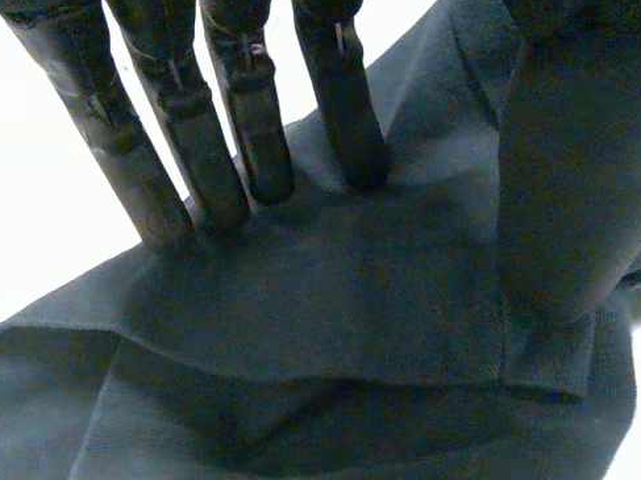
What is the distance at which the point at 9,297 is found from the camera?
21.53 inches

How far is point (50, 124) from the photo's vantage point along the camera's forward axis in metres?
0.560

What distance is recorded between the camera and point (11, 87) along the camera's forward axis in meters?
0.539

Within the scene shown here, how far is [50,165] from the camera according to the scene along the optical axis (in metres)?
0.563

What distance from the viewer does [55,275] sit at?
1.865ft

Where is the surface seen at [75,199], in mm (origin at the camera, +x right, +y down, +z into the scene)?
(-272, -45, 577)

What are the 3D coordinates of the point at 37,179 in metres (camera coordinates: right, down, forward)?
(-0.303, -0.064, 0.557)

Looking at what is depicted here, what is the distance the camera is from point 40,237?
0.561 m

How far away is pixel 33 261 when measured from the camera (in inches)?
21.97

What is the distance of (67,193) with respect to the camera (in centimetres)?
57.3

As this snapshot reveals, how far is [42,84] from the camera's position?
1.821 ft
